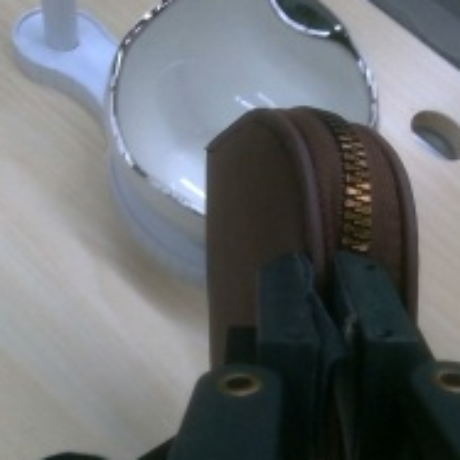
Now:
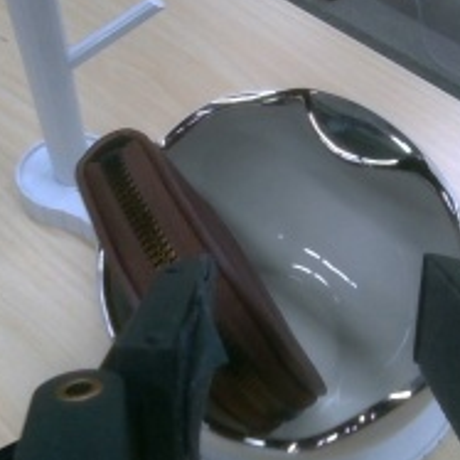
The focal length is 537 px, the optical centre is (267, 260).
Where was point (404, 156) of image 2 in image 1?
[335, 30]
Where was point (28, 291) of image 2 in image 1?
[28, 133]
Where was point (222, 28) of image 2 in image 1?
out of view
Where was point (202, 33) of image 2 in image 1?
out of view
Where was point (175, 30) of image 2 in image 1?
out of view
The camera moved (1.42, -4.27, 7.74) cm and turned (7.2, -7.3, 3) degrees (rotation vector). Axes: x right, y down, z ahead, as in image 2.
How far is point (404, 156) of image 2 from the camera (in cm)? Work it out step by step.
In image 1: (335, 30)
Lens distortion: small
Corrected for the turn = (335, 30) rotated by (-7.2, 7.3, -3) degrees = (391, 97)
Parallax in y = 97 − 156 = -59 px
Pixels from centre = 97 − 260 = -163 px
Depth = (focal length × move down − pixels from centre × move ahead) ÷ parallax = (537 × (-4.27) − (-163) × 7.74) ÷ (-59) = (-2292.99 − (-1261.62)) ÷ (-59) = -1031.37 ÷ (-59) = 17.5 cm
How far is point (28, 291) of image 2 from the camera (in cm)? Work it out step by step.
In image 1: (28, 133)
Lens distortion: small
Corrected for the turn = (28, 133) rotated by (-7.2, 7.3, -3) degrees = (106, 217)
Parallax in x = 106 − 28 = 78 px
Pixels from centre = 106 − 267 = -161 px
Depth = (focal length × move right − pixels from centre × move ahead) ÷ parallax = (537 × 1.42 − (-161) × 7.74) ÷ 78 = (762.54 − (-1246.14)) ÷ 78 = 2008.68 ÷ 78 = 25.8 cm
